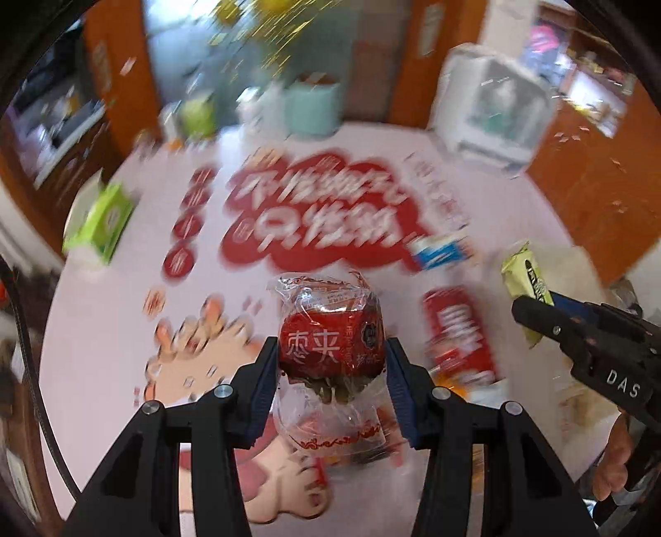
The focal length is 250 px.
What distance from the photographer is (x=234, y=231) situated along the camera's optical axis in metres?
0.34

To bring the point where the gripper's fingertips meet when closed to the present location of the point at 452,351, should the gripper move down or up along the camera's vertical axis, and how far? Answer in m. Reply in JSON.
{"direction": "down", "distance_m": 0.041}

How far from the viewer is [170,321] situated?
0.27 m

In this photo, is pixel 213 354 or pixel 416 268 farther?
pixel 416 268

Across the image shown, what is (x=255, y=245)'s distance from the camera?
13.07 inches

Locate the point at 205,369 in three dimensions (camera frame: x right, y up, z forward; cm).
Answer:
(-13.5, -9.8, 24.3)

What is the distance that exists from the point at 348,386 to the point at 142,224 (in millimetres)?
430

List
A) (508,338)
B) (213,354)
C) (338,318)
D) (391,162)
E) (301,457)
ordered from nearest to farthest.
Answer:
(338,318) → (301,457) → (213,354) → (508,338) → (391,162)

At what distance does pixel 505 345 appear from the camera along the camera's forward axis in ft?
0.92

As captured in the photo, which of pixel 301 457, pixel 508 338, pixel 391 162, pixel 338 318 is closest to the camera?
pixel 338 318

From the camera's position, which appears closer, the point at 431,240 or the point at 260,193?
the point at 431,240

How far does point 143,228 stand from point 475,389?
0.52 metres

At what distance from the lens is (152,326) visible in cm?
25.9

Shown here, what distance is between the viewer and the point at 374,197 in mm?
399

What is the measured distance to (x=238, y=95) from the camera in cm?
45.9

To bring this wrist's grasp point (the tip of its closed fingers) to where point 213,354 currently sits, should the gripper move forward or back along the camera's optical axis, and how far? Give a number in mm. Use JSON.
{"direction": "forward", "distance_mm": 122}

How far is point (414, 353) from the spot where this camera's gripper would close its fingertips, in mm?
179

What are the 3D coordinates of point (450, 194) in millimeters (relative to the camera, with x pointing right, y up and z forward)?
(235, 165, 430)

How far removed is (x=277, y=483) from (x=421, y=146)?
674 mm

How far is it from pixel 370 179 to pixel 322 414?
0.41 m

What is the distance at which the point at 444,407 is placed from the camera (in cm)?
6.5

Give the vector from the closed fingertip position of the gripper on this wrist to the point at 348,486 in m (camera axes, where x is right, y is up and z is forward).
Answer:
(0.020, -0.171, 0.061)

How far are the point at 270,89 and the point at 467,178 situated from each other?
0.45m

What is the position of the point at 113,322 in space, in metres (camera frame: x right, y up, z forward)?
(-0.296, -0.058, 0.253)

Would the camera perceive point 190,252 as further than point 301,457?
Yes

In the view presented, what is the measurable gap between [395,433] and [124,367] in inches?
12.90

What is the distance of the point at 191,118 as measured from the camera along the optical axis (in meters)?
0.40
